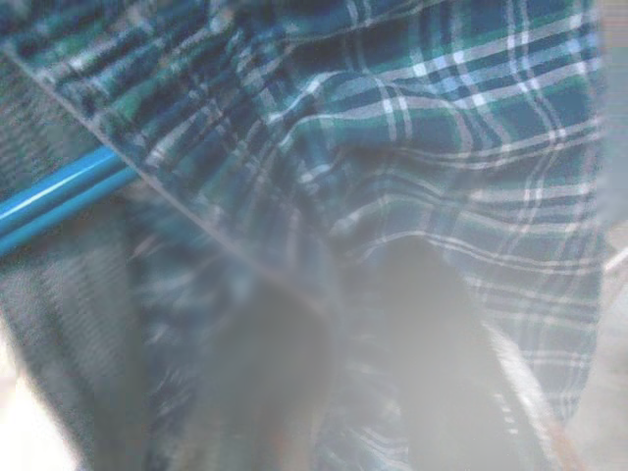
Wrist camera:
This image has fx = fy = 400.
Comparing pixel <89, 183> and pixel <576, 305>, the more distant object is pixel <576, 305>.
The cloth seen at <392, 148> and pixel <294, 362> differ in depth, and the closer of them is pixel <294, 362>.
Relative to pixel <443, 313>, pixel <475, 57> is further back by 0.03 metres.
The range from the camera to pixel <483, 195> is 0.10 metres.
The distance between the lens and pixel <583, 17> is 0.09 metres.
